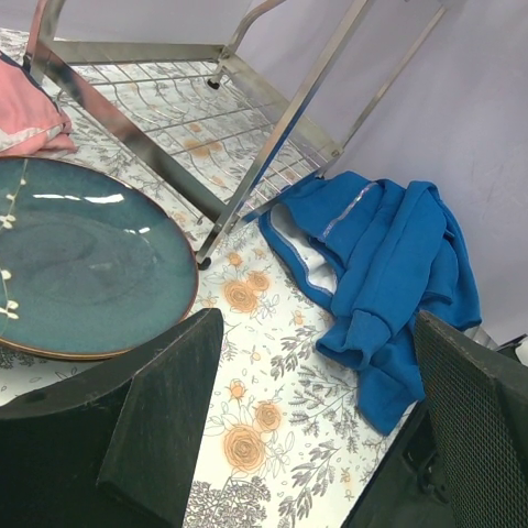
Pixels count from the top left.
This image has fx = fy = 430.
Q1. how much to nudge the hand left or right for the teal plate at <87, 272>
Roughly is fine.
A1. 20 cm left.

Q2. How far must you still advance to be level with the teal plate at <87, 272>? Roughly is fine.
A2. 15 cm.

